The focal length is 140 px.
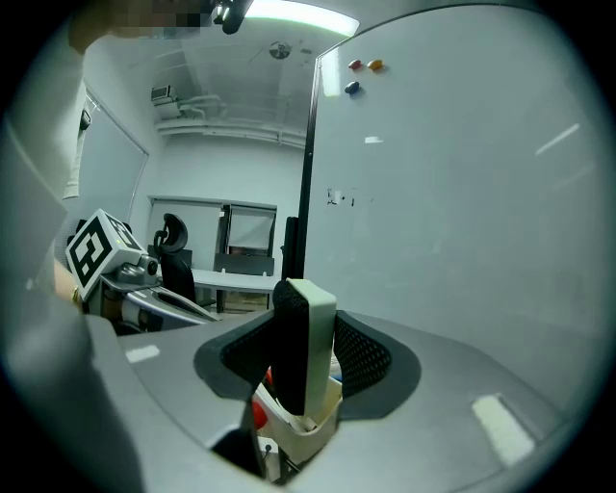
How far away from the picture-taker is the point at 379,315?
13.4 centimetres

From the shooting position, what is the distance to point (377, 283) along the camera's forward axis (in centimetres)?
14.1

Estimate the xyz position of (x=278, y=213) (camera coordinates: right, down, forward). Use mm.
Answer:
(-453, -449, 2141)

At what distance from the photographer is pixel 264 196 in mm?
2088

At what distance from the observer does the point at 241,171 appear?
1.99 m

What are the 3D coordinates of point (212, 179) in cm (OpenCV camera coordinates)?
(-148.1, -97.5, 189.3)

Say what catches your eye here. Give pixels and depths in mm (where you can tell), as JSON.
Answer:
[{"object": "box", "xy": [310, 438]}, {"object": "eraser", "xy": [305, 350], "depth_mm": 79}]

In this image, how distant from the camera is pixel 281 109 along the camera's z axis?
74.47 inches

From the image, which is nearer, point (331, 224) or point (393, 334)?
point (393, 334)

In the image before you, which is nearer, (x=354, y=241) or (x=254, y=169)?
(x=354, y=241)

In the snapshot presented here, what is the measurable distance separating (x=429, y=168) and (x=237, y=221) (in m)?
2.42

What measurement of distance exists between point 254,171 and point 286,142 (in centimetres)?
65.7

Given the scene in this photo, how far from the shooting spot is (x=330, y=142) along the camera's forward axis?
207 millimetres

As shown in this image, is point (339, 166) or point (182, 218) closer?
point (339, 166)

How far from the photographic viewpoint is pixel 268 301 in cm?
228.4

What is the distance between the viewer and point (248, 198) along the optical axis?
2.04 metres

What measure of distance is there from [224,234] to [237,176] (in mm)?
915

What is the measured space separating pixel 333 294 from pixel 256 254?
2.29 metres
